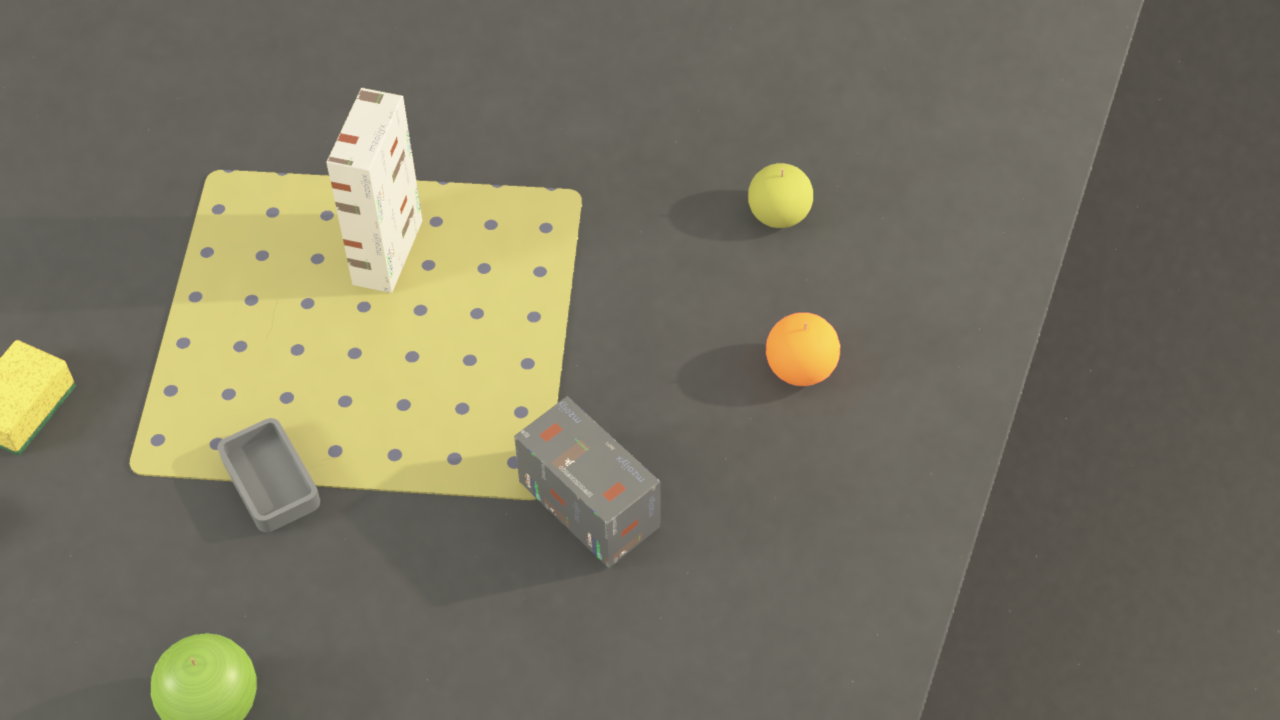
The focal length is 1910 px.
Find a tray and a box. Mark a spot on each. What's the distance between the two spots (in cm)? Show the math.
Tray: at (269, 475), depth: about 168.5 cm
Box: at (375, 189), depth: about 168.7 cm
Offset across the image: about 26.9 cm
Depth offset = 168.7 - 168.5 = 0.2 cm
Total distance = sqrt(offset across the image^2 + depth offset^2) = sqrt(26.9^2 + 0.2^2) = 26.9 cm
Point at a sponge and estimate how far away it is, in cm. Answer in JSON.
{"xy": [29, 393], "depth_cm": 169.5}
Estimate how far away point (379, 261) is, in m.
1.766
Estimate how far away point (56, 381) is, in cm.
171.4
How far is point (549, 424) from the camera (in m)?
1.627
